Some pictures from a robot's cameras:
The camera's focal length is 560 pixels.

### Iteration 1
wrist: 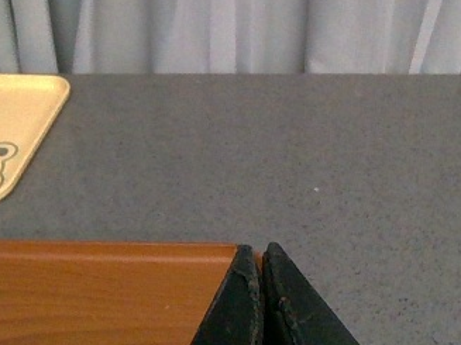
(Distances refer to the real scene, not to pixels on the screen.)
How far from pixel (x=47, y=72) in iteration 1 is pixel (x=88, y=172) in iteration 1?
Straight line: 22.7 centimetres.

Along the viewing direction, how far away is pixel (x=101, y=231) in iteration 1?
Roughly 45.6 centimetres.


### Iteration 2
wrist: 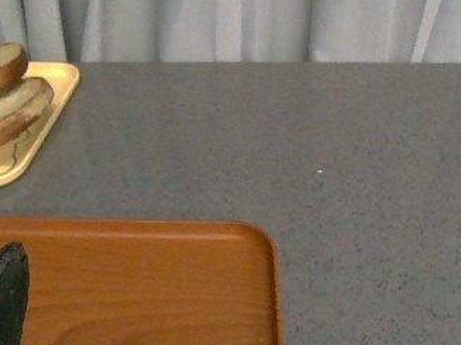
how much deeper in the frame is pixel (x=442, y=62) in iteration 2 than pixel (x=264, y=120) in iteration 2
Pixel (x=442, y=62) in iteration 2 is farther by 9.7 centimetres.

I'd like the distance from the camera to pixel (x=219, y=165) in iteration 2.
Approximately 51.9 centimetres.

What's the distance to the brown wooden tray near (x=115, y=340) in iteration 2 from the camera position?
Approximately 36.7 centimetres.

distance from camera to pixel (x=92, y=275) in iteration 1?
It's 41.5 centimetres away.

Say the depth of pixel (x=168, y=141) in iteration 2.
It's about 54.8 centimetres away.

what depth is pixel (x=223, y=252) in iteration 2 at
Maybe 42.9 centimetres.

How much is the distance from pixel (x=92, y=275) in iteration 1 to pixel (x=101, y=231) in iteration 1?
5.0 centimetres or so.

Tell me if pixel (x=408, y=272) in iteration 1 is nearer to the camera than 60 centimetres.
Yes.

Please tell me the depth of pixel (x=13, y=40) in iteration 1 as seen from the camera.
Estimated at 66.1 centimetres.

